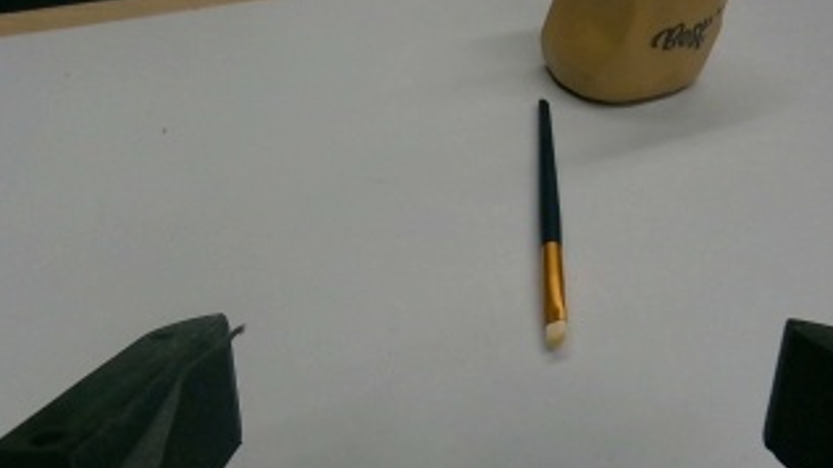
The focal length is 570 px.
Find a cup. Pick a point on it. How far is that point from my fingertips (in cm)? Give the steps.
Where the fingertips would meet: pixel (496, 341), depth ≈ 11.2 cm
Cup: pixel (626, 43), depth ≈ 25.1 cm
Ahead = object depth - fingertip depth = 25.1 - 11.2 = 13.9 cm
Right of the fingertips ≈ 7.0 cm
Down from the fingertips ≈ -12.6 cm
Total distance = sqrt(ahead^2 + right^2 + down^2) = sqrt(13.9^2 + 7.0^2 + (-12.6)^2) = 20.0 cm
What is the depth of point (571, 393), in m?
0.166
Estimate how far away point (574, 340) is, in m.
0.179
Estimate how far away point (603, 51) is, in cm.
25.7
